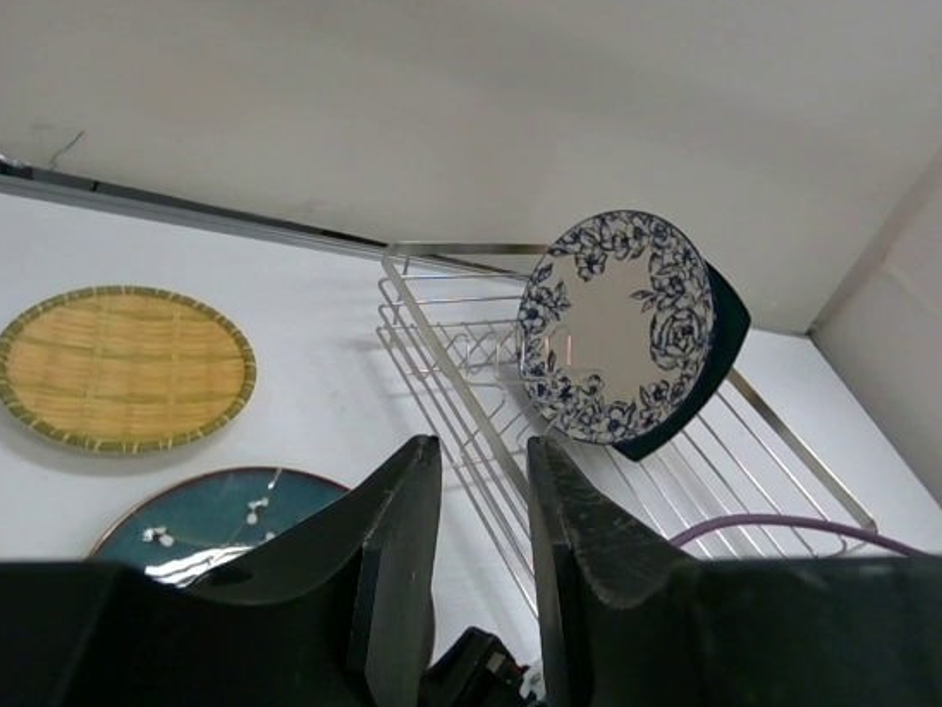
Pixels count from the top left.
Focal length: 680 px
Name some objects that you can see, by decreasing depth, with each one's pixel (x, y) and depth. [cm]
- metal dish rack: [449, 331]; 72.7 cm
- blue floral plate: [617, 315]; 62.8 cm
- blue floral plate: [196, 525]; 44.7 cm

